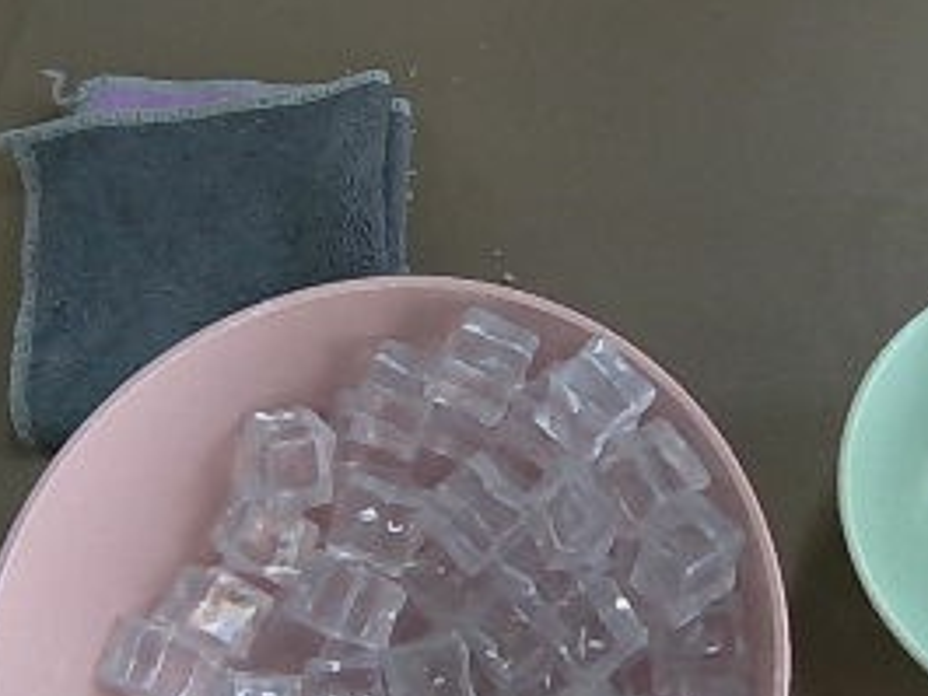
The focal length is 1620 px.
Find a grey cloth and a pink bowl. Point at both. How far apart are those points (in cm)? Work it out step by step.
Grey cloth: at (183, 204), depth ≈ 53.9 cm
Pink bowl: at (124, 505), depth ≈ 43.3 cm
Gap across the image ≈ 9.0 cm
Depth gap = 53.9 − 43.3 = 10.6 cm
Total distance = √(gap across the image² + depth gap²) = √(9.0² + 10.6²) = 13.9 cm
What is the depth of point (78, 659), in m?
0.428
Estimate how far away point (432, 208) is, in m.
0.546
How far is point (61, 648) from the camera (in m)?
0.422
